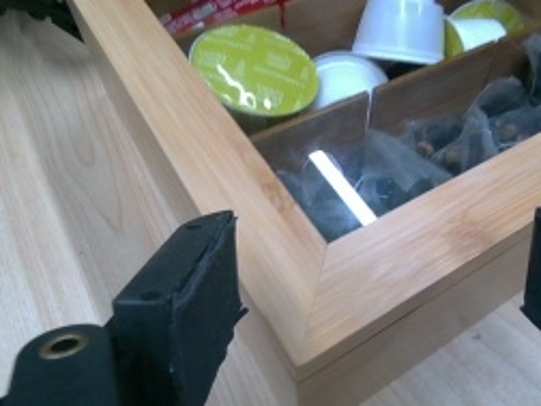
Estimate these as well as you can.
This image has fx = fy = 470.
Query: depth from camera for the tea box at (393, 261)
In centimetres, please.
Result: I'd say 11.7 cm.
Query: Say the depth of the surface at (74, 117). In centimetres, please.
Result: 28.6 cm or so.
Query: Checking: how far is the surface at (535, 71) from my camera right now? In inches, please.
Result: Somewhere near 7.6 in.
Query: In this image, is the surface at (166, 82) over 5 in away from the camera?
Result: Yes.
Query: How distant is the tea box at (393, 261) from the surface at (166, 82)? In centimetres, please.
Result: approx 9.9 cm
